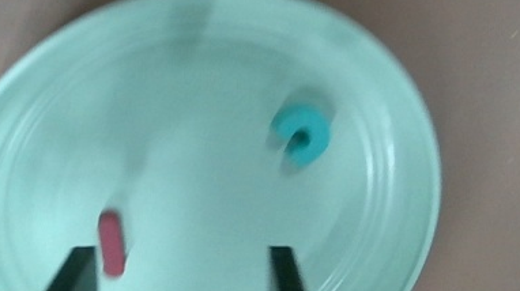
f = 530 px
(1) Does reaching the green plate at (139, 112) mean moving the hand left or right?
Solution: From what I can see, left.
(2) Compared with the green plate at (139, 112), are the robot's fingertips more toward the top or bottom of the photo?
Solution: The robot's fingertips are nearer the bottom of the photo than the green plate at (139, 112).
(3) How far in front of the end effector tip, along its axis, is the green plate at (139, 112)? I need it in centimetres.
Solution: Looks like 4.3 cm.
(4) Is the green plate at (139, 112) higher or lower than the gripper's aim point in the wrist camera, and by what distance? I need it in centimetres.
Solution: Nudge it 4.4 cm up.
